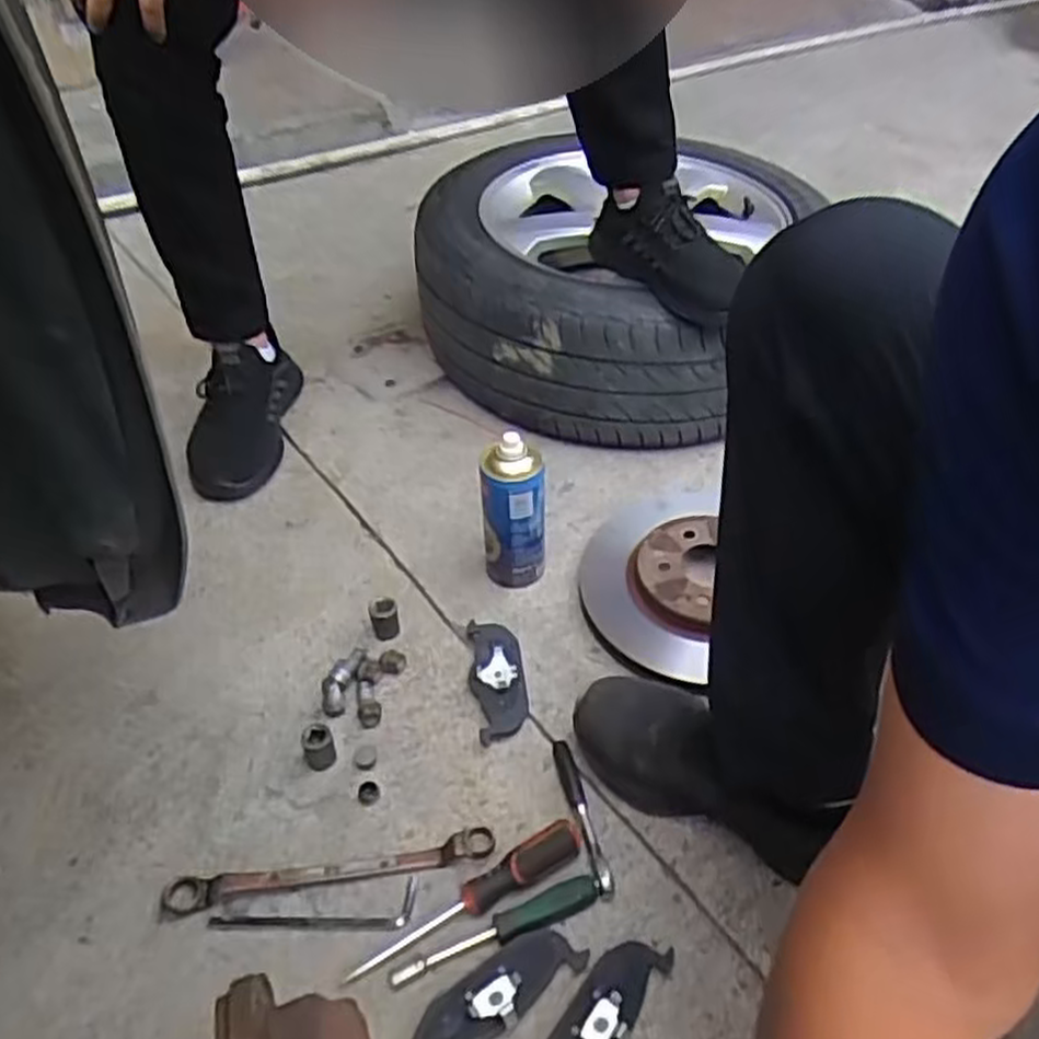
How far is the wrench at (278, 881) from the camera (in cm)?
70.6
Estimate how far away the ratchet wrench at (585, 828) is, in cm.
75.3
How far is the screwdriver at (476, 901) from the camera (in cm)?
68.9
